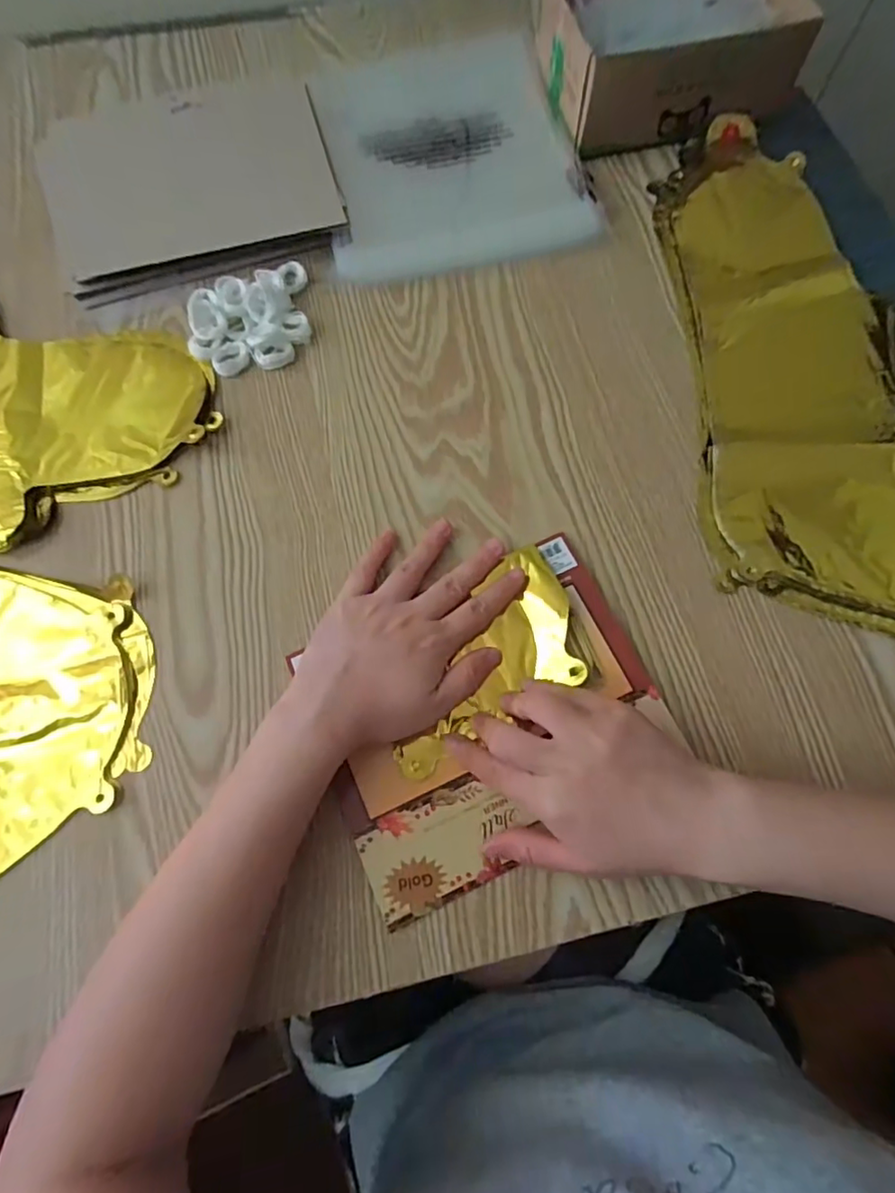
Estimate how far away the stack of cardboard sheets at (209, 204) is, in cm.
46.0
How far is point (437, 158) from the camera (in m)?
0.446
